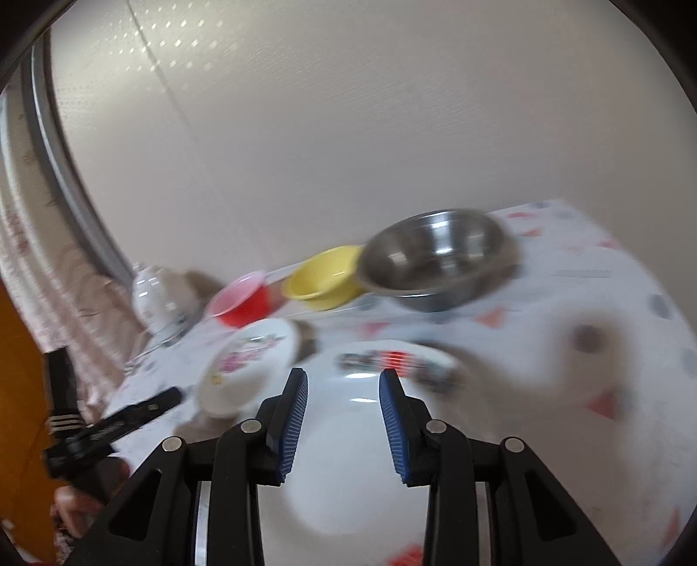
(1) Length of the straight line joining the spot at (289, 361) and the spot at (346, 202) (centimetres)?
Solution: 29 cm
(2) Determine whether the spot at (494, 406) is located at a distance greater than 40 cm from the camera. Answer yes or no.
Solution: No
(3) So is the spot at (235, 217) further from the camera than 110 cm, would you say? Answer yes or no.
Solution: No
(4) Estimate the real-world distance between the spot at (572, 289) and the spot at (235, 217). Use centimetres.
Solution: 56 cm
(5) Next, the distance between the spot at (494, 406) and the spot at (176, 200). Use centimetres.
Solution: 64 cm
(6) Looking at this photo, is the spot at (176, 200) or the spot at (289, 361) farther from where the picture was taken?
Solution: The spot at (176, 200)
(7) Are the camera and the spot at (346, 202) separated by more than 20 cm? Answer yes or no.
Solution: Yes
